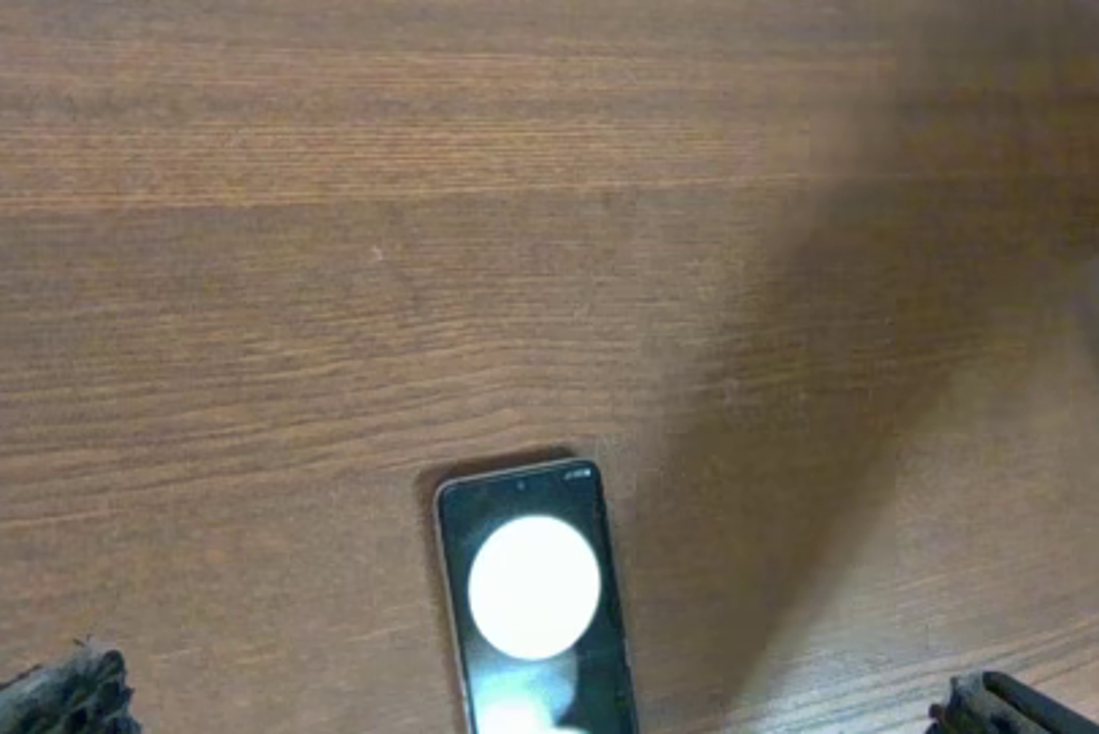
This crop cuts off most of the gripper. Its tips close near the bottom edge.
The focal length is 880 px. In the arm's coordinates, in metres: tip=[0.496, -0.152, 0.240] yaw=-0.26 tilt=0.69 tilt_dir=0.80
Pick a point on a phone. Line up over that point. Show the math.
Phone: at (534, 594)
Spot straight below the gripper: (296, 573)
Error right in the image ≈ 0.092 m
Error up in the image ≈ -0.009 m
Image right, in the arm's axes = (cos(yaw), sin(yaw)) = (cos(-0.26), sin(-0.26)) = (0.966, -0.257)
Image up, in the arm's axes = (-sin(yaw), cos(yaw)) = (0.257, 0.966)
Move = error right · image right + error up · image up = 0.092 · (0.966, -0.257) + (-0.009) · (0.257, 0.966) = (0.087, -0.032) m
Target = tip + move = (0.496, -0.152) + (0.087, -0.032) = (0.583, -0.184) m
Distance to move = √(0.087² + (-0.032)²) = 0.093 m
Lined up before moving (within 0.02 m)? 0.093 ≥ 0.02, so no
